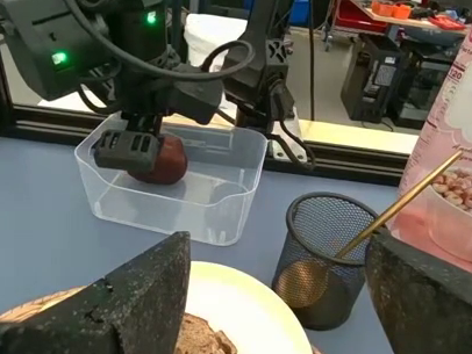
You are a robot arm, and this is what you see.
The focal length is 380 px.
How much should the hand move in the plane at right angles to the fingers to point right at the plate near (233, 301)? [metres] No need to be exact. 0.02 left, 0.16 down
Determine if the end effector, advanced 0.3 metres along its pointing direction, would still be short of the plate. Reply YES or NO. NO.
